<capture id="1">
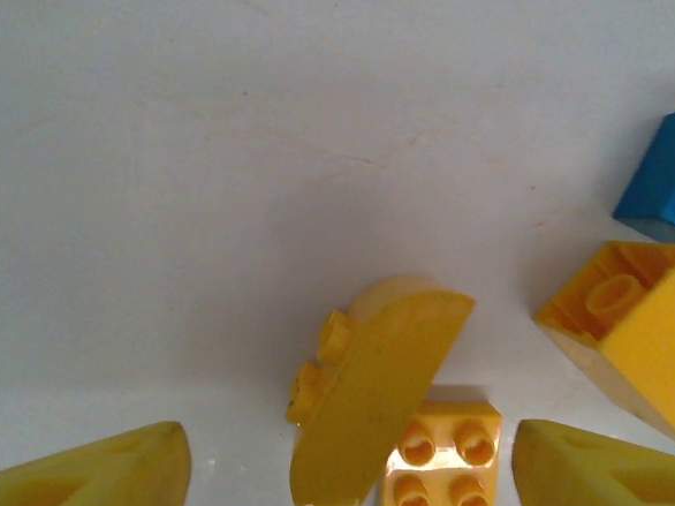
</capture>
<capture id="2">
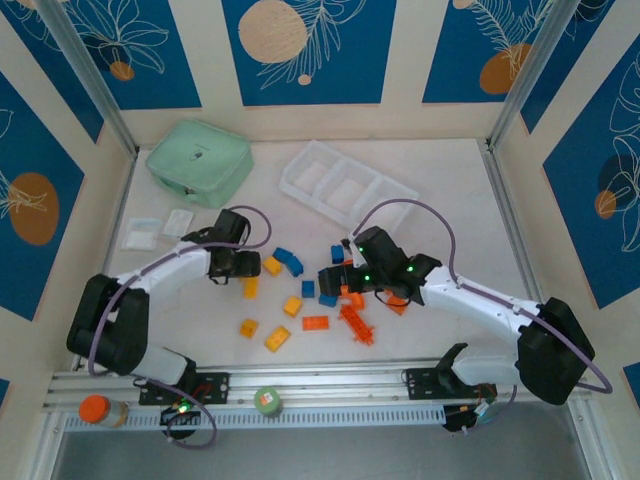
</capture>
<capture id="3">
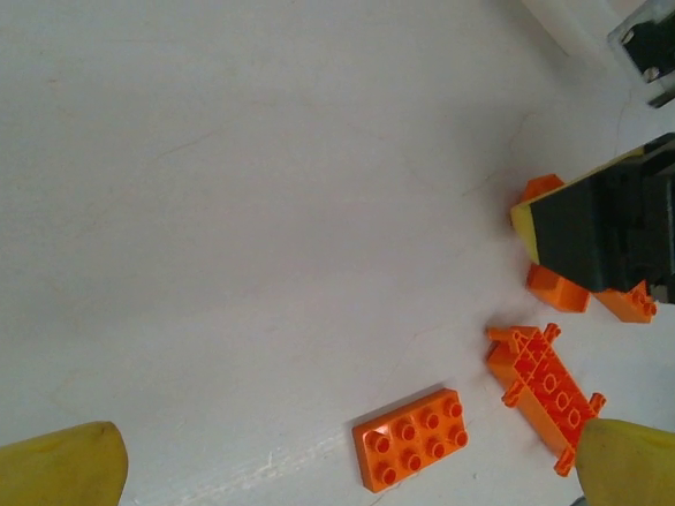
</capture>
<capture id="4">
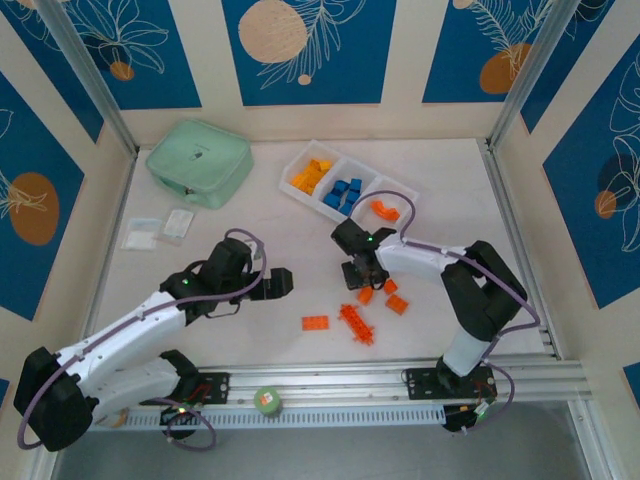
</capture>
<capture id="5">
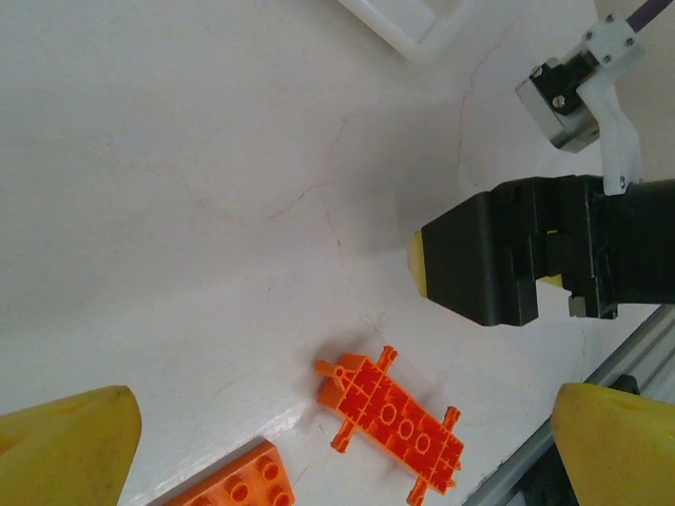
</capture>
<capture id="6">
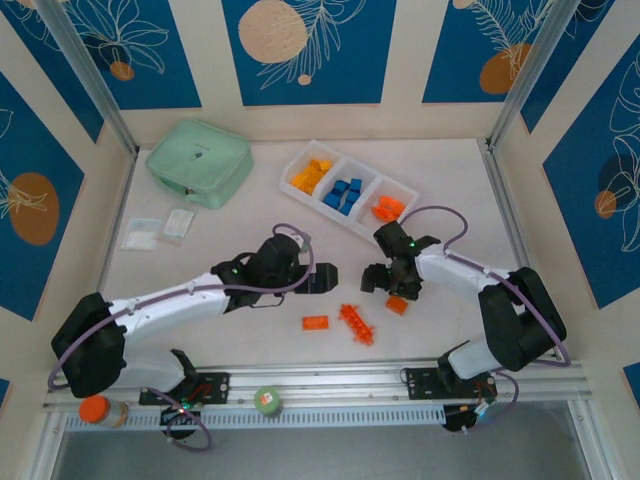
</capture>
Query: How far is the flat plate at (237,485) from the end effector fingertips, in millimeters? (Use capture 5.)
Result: Approximately 121 millimeters.
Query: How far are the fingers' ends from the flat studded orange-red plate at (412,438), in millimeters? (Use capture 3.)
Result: It measures 144 millimeters.
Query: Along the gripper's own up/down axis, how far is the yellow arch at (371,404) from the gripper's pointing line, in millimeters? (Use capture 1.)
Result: It's 6 millimeters up.
